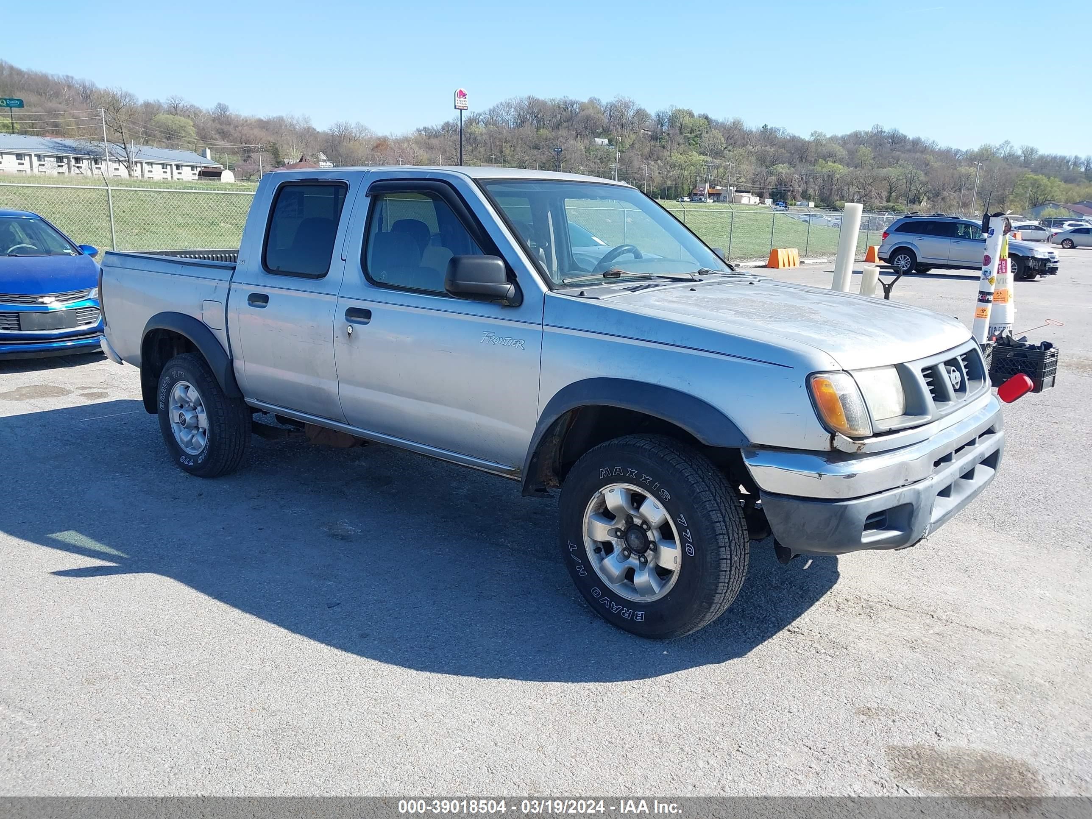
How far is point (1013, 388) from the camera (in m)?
4.715
